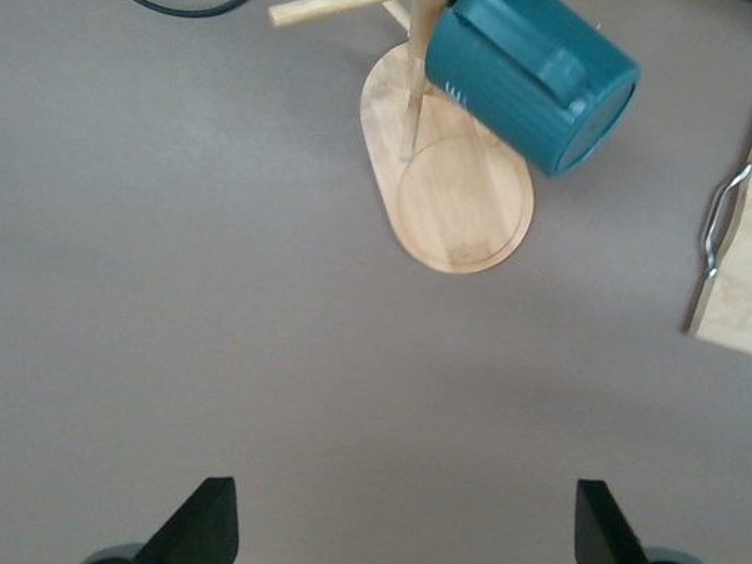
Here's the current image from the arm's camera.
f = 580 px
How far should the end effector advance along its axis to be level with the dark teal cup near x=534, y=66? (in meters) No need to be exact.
around 0.12 meters
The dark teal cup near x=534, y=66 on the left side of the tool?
nope
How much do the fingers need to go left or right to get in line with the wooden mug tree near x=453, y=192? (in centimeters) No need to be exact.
right 2 centimeters
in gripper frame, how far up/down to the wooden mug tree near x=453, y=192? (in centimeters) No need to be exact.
up 13 centimeters
